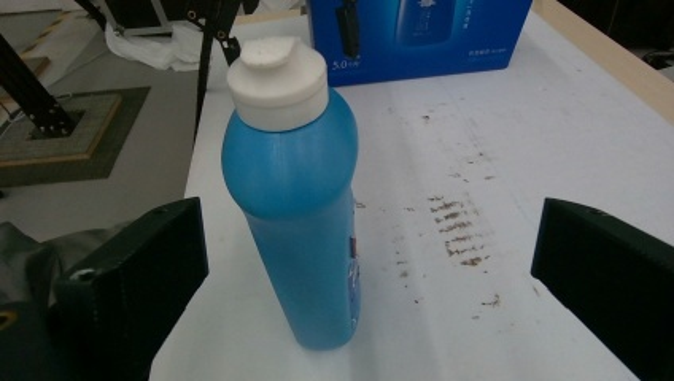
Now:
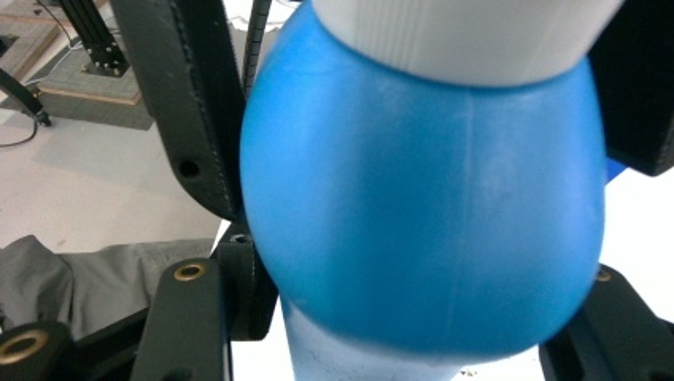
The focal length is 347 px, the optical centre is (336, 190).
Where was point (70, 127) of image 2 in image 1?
[25, 193]
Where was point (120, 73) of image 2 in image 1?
[68, 132]
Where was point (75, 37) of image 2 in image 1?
[15, 110]
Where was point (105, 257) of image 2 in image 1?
[89, 235]
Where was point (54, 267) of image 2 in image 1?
[38, 247]
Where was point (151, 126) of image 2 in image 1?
[111, 172]
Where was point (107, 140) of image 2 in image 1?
[67, 196]
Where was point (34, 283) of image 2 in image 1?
[20, 258]
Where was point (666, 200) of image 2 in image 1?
[565, 60]
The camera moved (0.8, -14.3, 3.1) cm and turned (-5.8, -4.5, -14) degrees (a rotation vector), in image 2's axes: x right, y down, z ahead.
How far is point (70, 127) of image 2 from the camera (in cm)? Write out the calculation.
Match in image 1: (25, 193)
Lens distortion: small
With the camera's turn undone = (25, 193) rotated by (5.8, 4.5, 14) degrees = (79, 90)
Parallax in y = 90 − 127 = -37 px
Pixels from centre = 90 − 190 = -100 px
Depth = (focal length × move down − pixels from centre × move ahead) / parallax = (347 × (-14.3) − (-100) × 3.1) / (-37) = (-4962.1 − (-310)) / (-37) = -4652.1 / (-37) = 125.7 cm
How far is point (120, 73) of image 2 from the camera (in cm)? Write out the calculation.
Match in image 1: (68, 132)
Lens distortion: small
With the camera's turn undone = (68, 132) rotated by (5.8, 4.5, 14) degrees = (127, 41)
Parallax in y = 41 − 73 = -32 px
Pixels from centre = 41 − 190 = -149 px
Depth = (focal length × move down − pixels from centre × move ahead) / parallax = (347 × (-14.3) − (-149) × 3.1) / (-32) = (-4962.1 − (-461.9)) / (-32) = -4500.2 / (-32) = 140.6 cm
